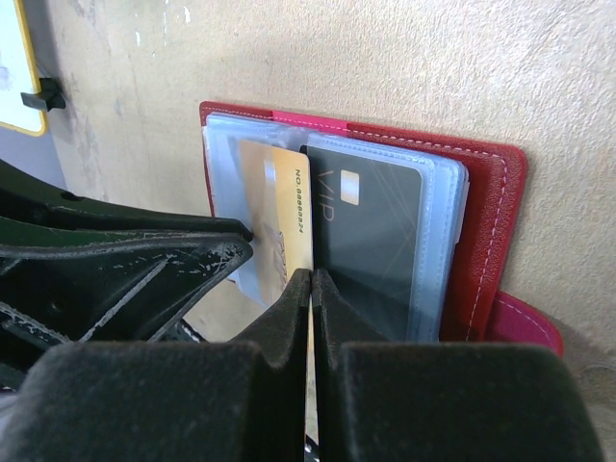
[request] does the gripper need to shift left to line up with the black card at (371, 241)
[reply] no
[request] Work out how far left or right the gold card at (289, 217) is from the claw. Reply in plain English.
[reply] Measured left/right from the fingertips, the gold card at (289, 217) sits 0.3 inches left.
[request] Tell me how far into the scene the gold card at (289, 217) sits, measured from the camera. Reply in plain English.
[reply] The depth of the gold card at (289, 217) is 6.0 inches.
